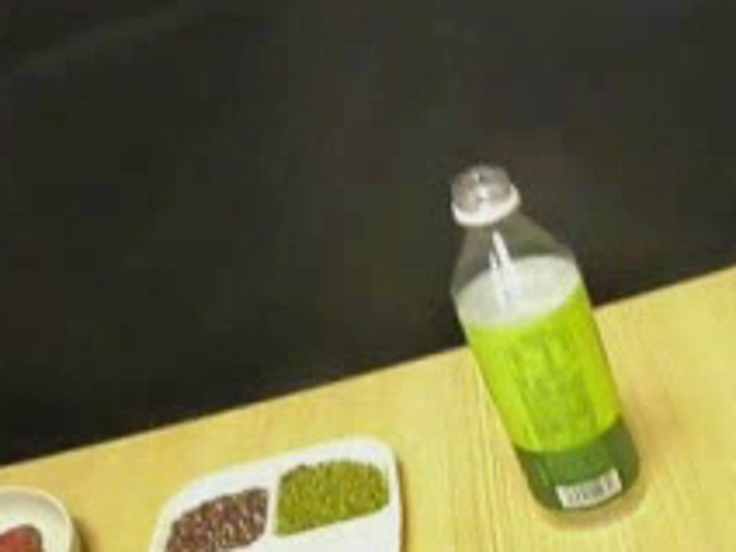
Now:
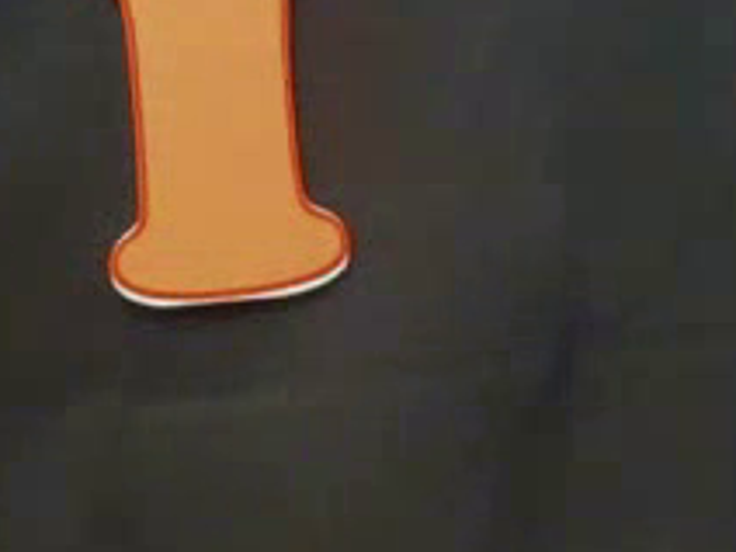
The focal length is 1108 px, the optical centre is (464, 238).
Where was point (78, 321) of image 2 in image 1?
out of view
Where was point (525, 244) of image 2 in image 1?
out of view
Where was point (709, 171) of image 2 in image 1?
out of view
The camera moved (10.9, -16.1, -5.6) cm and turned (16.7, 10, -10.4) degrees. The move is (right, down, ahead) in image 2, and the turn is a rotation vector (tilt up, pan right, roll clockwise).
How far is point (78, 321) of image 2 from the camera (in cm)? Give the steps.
Match in image 1: out of view, so can't triangulate
Depth ≈ 76.4 cm
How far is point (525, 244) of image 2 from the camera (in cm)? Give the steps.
Match in image 1: out of view, so can't triangulate
Depth ≈ 80.9 cm
